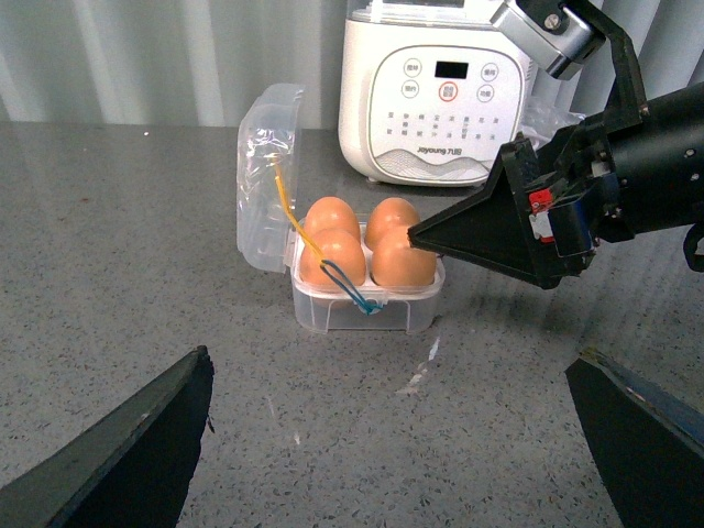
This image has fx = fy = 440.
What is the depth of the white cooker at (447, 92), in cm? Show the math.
Actual size ~ 19.1 cm
Edges: (342, 92), (528, 92)
Size in the image = 528 - 342 = 186 px
Distance from the camera = focal length * actual size / size in the image = 440 * 19.1 / 186 = 45.2 cm
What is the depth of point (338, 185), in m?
0.51
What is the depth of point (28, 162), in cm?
53.7
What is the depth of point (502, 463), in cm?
21.5
